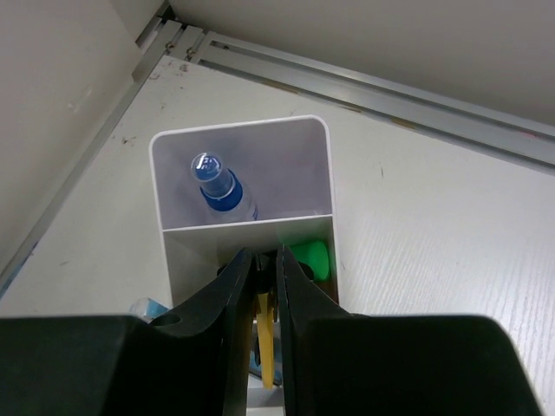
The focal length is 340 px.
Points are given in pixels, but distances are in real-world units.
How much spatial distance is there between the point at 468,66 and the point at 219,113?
24.1 centimetres

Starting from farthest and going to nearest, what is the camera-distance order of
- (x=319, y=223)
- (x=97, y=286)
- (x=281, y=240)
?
(x=97, y=286) → (x=281, y=240) → (x=319, y=223)

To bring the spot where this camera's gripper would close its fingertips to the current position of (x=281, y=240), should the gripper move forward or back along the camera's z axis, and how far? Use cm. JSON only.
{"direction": "forward", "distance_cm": 5.7}

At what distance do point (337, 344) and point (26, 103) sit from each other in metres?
0.351

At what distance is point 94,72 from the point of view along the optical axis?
1.111 feet

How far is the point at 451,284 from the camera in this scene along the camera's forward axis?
0.269 m

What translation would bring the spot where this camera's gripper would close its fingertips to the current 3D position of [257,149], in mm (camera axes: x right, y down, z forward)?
(-7, -54, 44)

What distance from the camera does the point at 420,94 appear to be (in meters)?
0.341

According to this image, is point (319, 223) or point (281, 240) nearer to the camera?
point (319, 223)

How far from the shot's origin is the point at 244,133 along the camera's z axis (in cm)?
18.2

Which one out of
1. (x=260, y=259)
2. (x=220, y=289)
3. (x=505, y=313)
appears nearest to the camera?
(x=220, y=289)

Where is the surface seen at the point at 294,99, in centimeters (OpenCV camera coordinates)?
(1.5, -11.2, 34.5)

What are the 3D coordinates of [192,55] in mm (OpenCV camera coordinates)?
(-100, -180, 393)

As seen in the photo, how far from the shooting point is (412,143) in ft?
1.028

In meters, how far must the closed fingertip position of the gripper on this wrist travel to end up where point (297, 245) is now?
0.066

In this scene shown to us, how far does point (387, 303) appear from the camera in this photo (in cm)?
26.9

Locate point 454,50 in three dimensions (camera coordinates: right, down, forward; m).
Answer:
(0.159, -0.145, 0.307)

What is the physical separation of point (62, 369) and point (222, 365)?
0.042 meters

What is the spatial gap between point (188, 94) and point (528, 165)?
33.4 cm

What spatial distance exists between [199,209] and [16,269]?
23.1 centimetres

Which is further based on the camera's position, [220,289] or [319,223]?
[319,223]

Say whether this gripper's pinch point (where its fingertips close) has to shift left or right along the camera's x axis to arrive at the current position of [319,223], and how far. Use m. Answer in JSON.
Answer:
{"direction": "right", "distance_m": 0.027}

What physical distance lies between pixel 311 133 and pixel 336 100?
0.192m

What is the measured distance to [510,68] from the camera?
0.299m

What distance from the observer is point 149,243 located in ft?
1.012

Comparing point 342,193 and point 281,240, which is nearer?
point 281,240

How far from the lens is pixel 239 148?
0.192m
